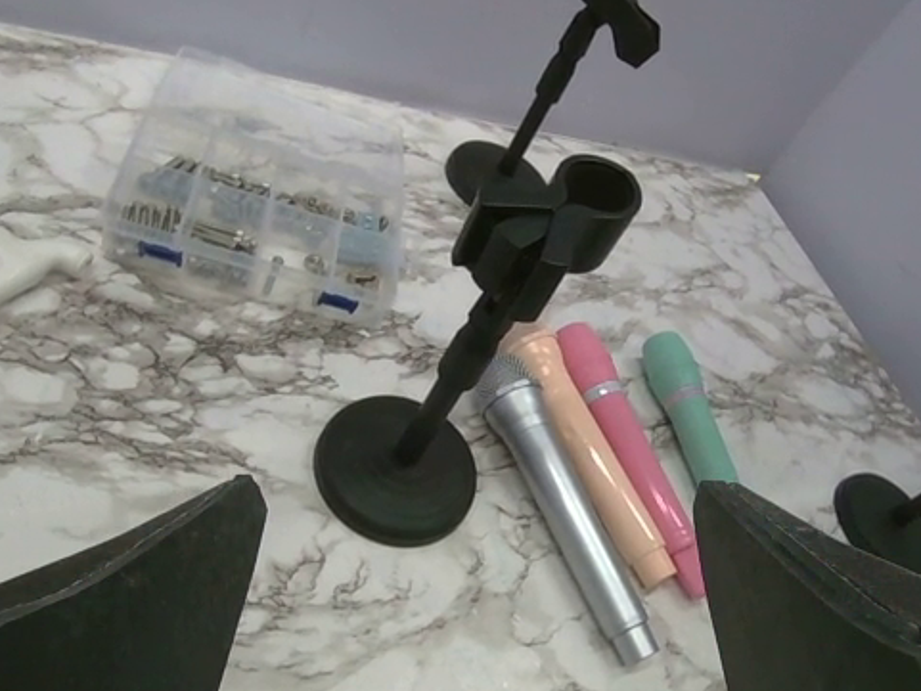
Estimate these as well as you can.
how far r the fingers from the beige microphone at [621, 512]
Use centimetres. No need to be exact. Reply in plain English.
Answer: That's about 40 cm.
